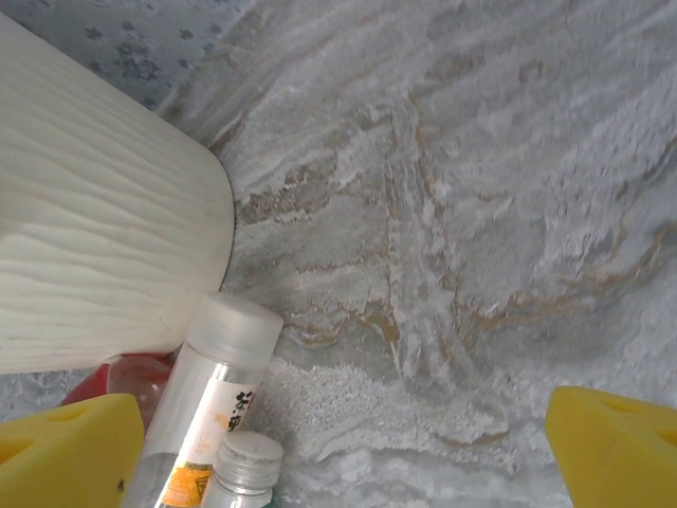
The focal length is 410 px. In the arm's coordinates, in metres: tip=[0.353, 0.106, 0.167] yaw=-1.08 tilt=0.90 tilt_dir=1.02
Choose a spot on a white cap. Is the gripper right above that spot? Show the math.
White cap: pixel (234, 330)
Where the gripper would land: (502, 392)
Error right in the image ~ -0.147 m
Error up in the image ~ 0.040 m
Image right, in the arm's axes = (cos(yaw), sin(yaw)) = (cos(-1.08), sin(-1.08)) = (0.471, -0.882)
Image up, in the arm's axes = (-sin(yaw), cos(yaw)) = (0.882, 0.471)
Move = error right * image right + error up * image up = -0.147 * (0.471, -0.882) + 0.040 * (0.882, 0.471) = (-0.034, 0.148) m
Goal = tip + move = (0.353, 0.106) + (-0.034, 0.148) = (0.319, 0.254) m
Distance to move = sqrt((-0.034)**2 + 0.148**2) = 0.152 m
Lined up (within 0.02 m)? 0.152 >= 0.02, so no
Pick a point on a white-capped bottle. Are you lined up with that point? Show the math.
White-capped bottle: pixel (248, 465)
Where the gripper would land: (502, 392)
Error right in the image ~ -0.137 m
Error up in the image ~ -0.038 m
Image right, in the arm's axes = (cos(yaw), sin(yaw)) = (cos(-1.08), sin(-1.08)) = (0.471, -0.882)
Image up, in the arm's axes = (-sin(yaw), cos(yaw)) = (0.882, 0.471)
Move = error right * image right + error up * image up = -0.137 * (0.471, -0.882) + (-0.038) * (0.882, 0.471) = (-0.098, 0.103) m
Goal = tip + move = (0.353, 0.106) + (-0.098, 0.103) = (0.255, 0.209) m
Distance to move = sqrt((-0.098)**2 + 0.103**2) = 0.142 m
Lined up (within 0.02 m)? 0.142 >= 0.02, so no
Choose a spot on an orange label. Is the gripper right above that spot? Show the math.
Orange label: pixel (184, 489)
Where the gripper would land: (502, 392)
Error right in the image ~ -0.184 m
Error up in the image ~ -0.054 m
Image right, in the arm's axes = (cos(yaw), sin(yaw)) = (cos(-1.08), sin(-1.08)) = (0.471, -0.882)
Image up, in the arm's axes = (-sin(yaw), cos(yaw)) = (0.882, 0.471)
Move = error right * image right + error up * image up = -0.184 * (0.471, -0.882) + (-0.054) * (0.882, 0.471) = (-0.134, 0.137) m
Goal = tip + move = (0.353, 0.106) + (-0.134, 0.137) = (0.219, 0.243) m
Distance to move = sqrt((-0.134)**2 + 0.137**2) = 0.192 m
Lined up (within 0.02 m)? 0.192 >= 0.02, so no
